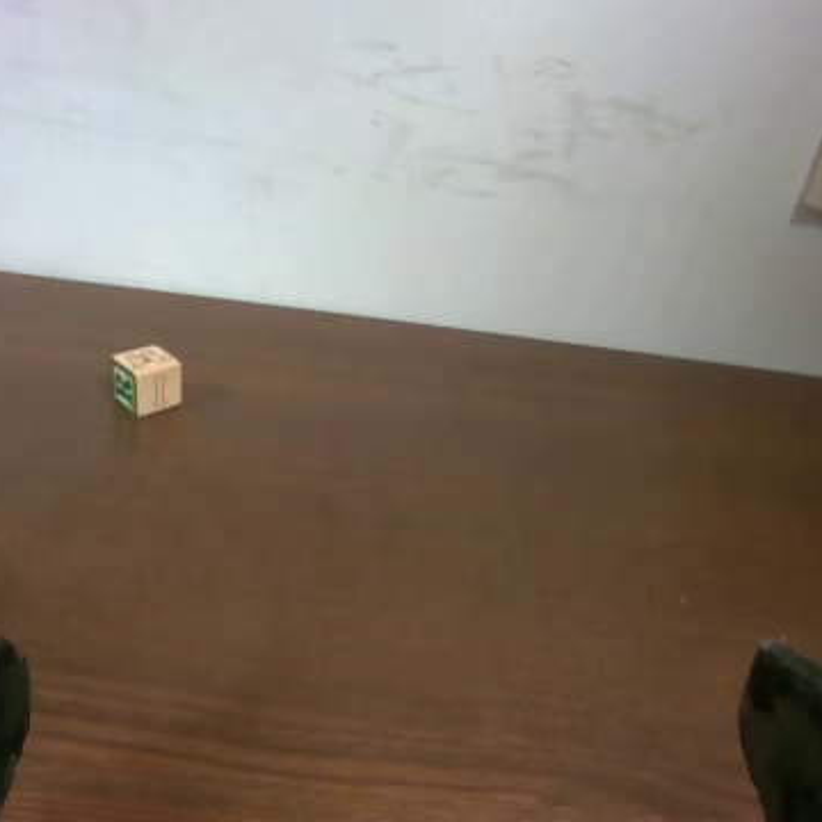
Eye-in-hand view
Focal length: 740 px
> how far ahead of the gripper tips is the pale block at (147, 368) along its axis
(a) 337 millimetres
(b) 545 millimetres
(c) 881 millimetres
a
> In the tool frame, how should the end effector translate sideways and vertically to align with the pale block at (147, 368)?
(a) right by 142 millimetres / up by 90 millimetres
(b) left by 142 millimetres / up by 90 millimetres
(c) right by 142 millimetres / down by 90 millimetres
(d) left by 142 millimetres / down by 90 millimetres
d
